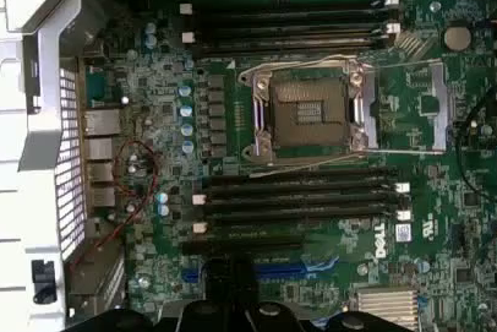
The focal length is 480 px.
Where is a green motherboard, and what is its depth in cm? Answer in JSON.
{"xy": [392, 229], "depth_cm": 36.1}
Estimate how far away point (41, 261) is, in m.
0.210
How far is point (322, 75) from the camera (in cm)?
35.7
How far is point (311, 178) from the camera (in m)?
0.358
